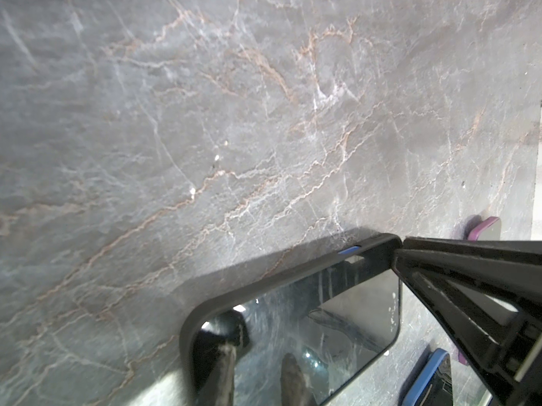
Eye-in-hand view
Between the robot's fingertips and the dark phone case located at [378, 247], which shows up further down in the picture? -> the robot's fingertips
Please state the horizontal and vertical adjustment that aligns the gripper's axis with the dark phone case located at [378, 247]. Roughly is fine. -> 8 cm to the right, 0 cm up
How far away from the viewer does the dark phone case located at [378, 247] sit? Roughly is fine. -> 15 cm
